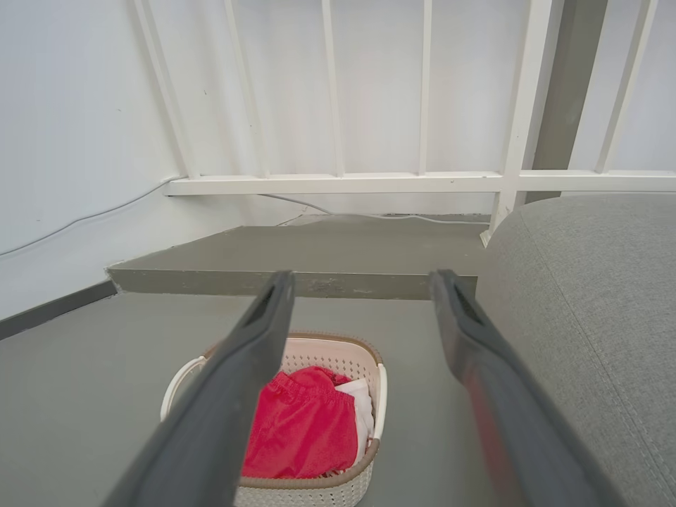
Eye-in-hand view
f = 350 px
Measured from the camera, the farther of the point at (443, 51) and the point at (324, 169) is the point at (324, 169).
The point at (51, 167) has a depth from the camera of 30 inches.
The point at (243, 388) is at a depth of 3 inches.
When the point at (195, 208) and the point at (279, 458) are compared by distance to the camera, the closer is the point at (279, 458).
The point at (467, 364) sits 3 inches from the camera.
